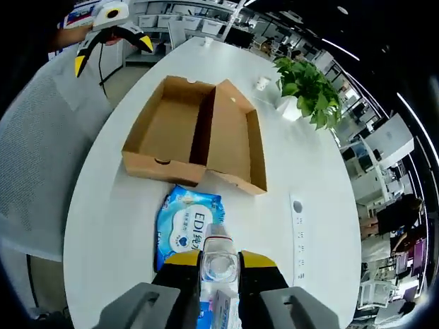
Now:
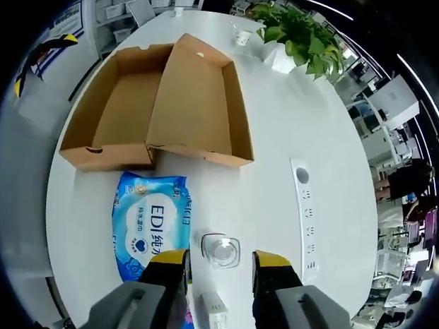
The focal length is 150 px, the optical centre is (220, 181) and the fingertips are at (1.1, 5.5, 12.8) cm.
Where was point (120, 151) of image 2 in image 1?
[184, 168]
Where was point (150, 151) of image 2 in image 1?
[204, 173]
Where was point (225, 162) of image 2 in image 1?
[248, 189]
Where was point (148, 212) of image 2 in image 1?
[192, 217]
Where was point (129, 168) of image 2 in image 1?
[175, 181]
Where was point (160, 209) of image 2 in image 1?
[202, 216]
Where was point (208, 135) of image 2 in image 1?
[238, 168]
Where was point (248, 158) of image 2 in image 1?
[264, 189]
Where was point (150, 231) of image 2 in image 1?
[192, 231]
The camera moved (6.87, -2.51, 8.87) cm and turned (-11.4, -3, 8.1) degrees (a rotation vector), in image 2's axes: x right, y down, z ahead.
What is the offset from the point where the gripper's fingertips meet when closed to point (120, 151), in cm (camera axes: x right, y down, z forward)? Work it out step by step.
In image 1: (184, 168)
Lens distortion: too large to triangulate
Depth: about 15.7 cm
Right of the camera: about -12.7 cm
Down from the camera: about -3.8 cm
From the fingertips = (right, down, depth) - fingertips = (-12.7, -3.8, 15.7) - (1.1, 5.5, 12.8) = (-13.8, -9.3, 2.9) cm
Would closing now pinch that exact spot? no
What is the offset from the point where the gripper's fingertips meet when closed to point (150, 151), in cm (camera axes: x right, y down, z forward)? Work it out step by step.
In image 1: (204, 173)
Lens distortion: too large to triangulate
Depth: about 17.5 cm
Right of the camera: about -8.9 cm
Down from the camera: about -3.8 cm
From the fingertips = (right, down, depth) - fingertips = (-8.9, -3.8, 17.5) - (1.1, 5.5, 12.8) = (-10.0, -9.3, 4.7) cm
Would closing now pinch that exact spot? no
